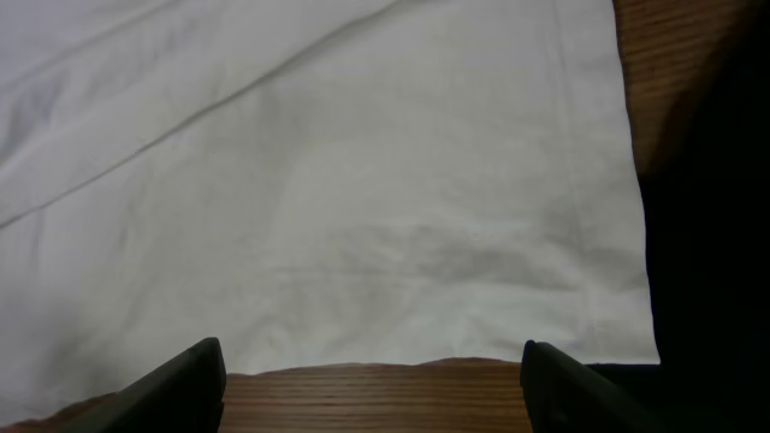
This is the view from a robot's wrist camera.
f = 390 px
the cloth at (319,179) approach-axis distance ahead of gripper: 12.7 centimetres
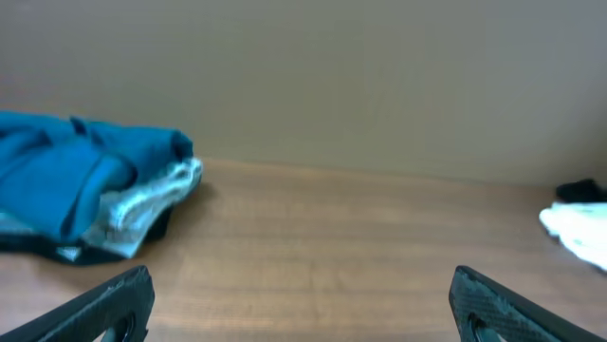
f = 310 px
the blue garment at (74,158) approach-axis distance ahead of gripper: 22.8 centimetres
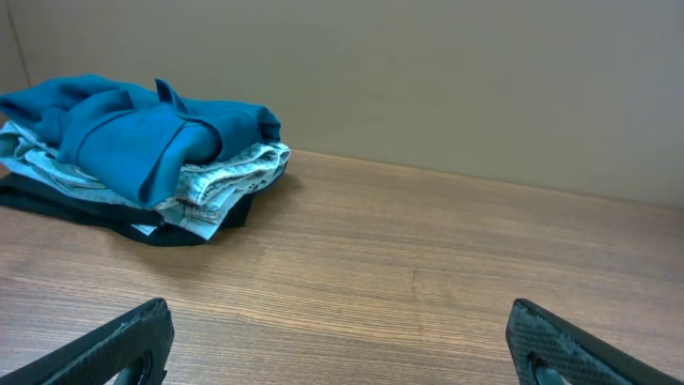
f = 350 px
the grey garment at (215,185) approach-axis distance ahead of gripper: 24.3 centimetres
